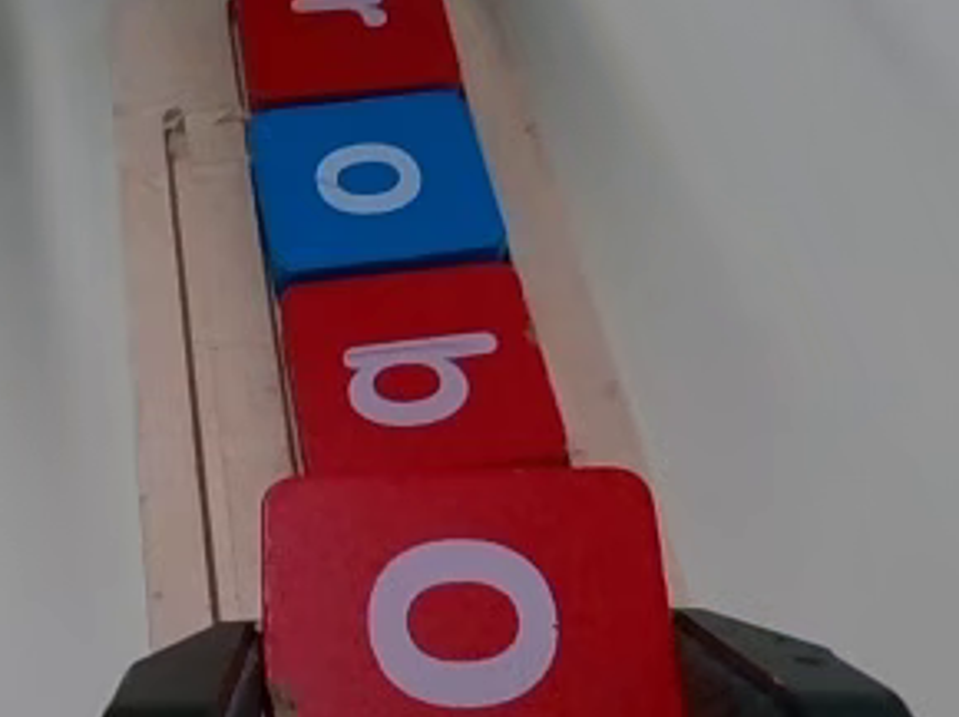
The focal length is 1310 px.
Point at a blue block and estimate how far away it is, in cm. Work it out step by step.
Position in the image: (368, 183)
Opposite edges: (260, 202), (485, 168)
Apparent size = sqrt((485 - 260)**2 + (202 - 168)**2) = 228 px
Real size ~ 3.1 cm
Distance = focal length * real size / apparent size = 1310 * 3.1 / 228 = 17.8 cm
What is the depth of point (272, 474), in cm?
16.1
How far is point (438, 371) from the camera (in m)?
0.161
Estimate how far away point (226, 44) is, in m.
0.198
